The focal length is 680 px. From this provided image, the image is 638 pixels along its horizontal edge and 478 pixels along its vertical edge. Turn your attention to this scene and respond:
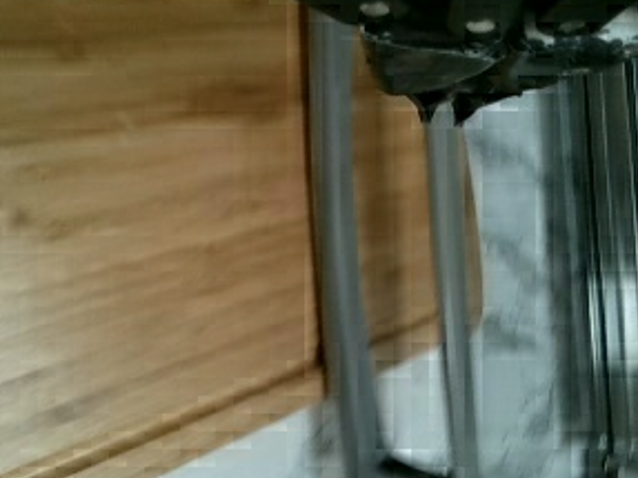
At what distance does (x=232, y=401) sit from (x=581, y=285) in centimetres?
23.5

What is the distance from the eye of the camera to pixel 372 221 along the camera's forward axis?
0.326 meters

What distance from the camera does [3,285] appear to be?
24.3cm

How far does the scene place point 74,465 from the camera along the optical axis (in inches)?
9.96

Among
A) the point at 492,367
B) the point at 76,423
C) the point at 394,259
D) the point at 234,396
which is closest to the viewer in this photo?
the point at 76,423

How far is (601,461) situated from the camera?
1.316 ft

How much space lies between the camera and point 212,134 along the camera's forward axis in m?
0.287

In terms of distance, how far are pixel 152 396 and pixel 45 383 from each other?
0.040 metres

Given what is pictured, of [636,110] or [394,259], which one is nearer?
[394,259]

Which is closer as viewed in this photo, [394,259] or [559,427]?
[394,259]

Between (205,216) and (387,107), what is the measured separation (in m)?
0.111

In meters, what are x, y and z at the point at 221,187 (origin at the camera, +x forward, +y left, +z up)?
(0.288, 0.041, 0.021)

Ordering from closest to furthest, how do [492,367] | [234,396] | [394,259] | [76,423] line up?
[76,423], [234,396], [394,259], [492,367]

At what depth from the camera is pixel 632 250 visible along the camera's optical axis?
1.264 feet

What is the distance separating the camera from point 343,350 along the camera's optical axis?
29.6 cm

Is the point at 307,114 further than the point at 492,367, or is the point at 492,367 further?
the point at 492,367

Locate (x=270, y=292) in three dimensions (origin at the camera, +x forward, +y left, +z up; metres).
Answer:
(0.296, 0.021, -0.023)

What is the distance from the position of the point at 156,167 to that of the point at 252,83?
5.9cm

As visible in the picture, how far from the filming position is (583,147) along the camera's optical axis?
41.0 centimetres

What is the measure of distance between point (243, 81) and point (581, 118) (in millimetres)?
223

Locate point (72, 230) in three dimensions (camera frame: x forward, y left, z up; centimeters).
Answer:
(25.6, 9.2, 0.3)

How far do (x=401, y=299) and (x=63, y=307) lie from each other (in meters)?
0.156

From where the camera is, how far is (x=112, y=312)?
262mm
